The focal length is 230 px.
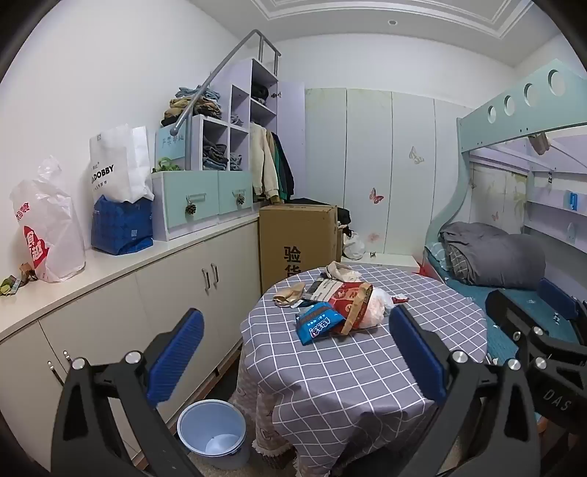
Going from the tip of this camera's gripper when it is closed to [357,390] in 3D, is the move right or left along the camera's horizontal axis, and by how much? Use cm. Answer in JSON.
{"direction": "right", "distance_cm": 9.3}

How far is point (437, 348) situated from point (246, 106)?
5.454ft

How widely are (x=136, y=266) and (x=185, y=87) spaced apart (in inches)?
50.03

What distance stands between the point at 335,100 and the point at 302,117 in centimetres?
34.3

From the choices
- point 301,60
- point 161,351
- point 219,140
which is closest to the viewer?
point 161,351

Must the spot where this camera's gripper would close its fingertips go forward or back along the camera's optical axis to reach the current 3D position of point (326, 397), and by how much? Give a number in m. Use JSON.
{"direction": "forward", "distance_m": 0.142}

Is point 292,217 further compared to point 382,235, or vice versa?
point 382,235

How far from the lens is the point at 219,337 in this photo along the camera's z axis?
1.077 metres

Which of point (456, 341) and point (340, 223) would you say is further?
point (340, 223)

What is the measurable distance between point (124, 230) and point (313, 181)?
1568 mm

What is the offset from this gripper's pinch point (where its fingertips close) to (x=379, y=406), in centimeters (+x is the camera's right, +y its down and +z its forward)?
(12.0, 19.0, 11.1)

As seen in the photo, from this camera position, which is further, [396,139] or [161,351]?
[396,139]

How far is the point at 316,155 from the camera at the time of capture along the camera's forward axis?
184.9cm

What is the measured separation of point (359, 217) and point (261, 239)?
3.052 feet

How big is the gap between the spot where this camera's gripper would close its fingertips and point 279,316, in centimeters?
37.5

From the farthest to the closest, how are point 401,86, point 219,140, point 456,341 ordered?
point 401,86 → point 219,140 → point 456,341

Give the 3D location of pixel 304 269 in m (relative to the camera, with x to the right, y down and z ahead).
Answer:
(0.058, 0.140, 1.372)

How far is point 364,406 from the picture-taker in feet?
0.816

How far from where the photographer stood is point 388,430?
0.798ft

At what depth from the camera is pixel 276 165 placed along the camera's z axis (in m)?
1.526

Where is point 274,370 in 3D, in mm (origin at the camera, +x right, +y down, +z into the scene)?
(-33, 204, 330)

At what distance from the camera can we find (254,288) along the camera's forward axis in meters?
1.435

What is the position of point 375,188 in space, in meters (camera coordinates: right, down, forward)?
(0.687, -0.490, 1.784)

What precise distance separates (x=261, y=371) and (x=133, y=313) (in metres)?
0.526

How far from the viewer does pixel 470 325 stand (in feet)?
1.242

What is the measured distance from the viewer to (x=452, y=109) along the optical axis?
1.368m

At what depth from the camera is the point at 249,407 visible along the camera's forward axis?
0.588m
